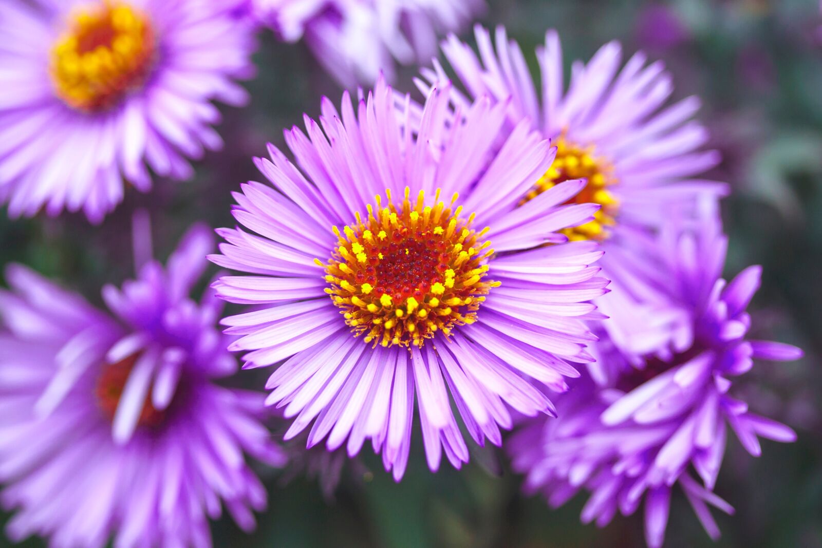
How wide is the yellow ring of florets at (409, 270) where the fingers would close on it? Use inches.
0.6
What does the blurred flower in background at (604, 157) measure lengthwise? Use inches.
1.4
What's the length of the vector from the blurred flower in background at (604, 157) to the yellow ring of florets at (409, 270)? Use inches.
1.0
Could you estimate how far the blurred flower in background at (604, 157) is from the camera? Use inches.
3.7
